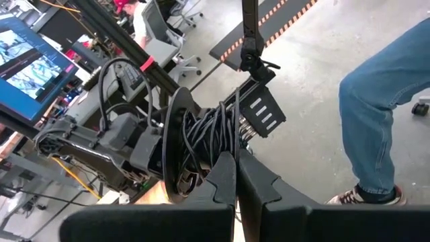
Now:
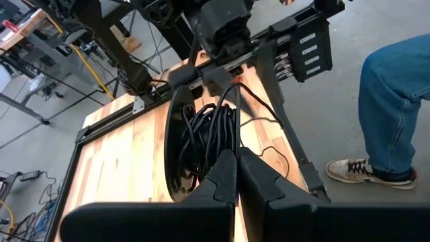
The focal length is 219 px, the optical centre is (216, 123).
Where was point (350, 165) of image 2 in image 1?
[341, 199]
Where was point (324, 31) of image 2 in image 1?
[266, 94]
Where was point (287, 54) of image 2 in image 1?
[244, 118]
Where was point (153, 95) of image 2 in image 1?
[136, 186]
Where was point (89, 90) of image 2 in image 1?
[73, 194]
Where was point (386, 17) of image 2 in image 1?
[321, 63]
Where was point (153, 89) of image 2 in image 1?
[135, 182]
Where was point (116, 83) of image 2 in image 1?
[101, 179]
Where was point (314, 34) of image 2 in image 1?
[259, 99]
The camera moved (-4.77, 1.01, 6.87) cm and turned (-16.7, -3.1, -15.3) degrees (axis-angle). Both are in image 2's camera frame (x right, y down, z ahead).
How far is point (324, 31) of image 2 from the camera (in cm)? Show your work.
In image 1: (266, 94)
Lens distortion: small
Without the rotation = (266, 94) rotated by (16.7, 3.1, 15.3) degrees = (298, 42)
Disparity in x = 298 − 324 = -26 px
Pixels from centre = 298 − 216 = 82 px
Depth = (focal length × move right − pixels from centre × move ahead) ÷ disparity = (219 × (-4.77) − 82 × 6.87) ÷ (-26) = (-1044.63 − 563.34) ÷ (-26) = -1607.97 ÷ (-26) = 61.8 cm
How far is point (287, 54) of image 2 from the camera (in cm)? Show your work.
In image 1: (244, 118)
Lens distortion: small
Without the rotation = (244, 118) rotated by (16.7, 3.1, 15.3) degrees = (267, 62)
Disparity in x = 267 − 287 = -20 px
Pixels from centre = 267 − 216 = 51 px
Depth = (focal length × move right − pixels from centre × move ahead) ÷ disparity = (219 × (-4.77) − 51 × 6.87) ÷ (-20) = (-1044.63 − 350.37) ÷ (-20) = -1395 ÷ (-20) = 69.8 cm
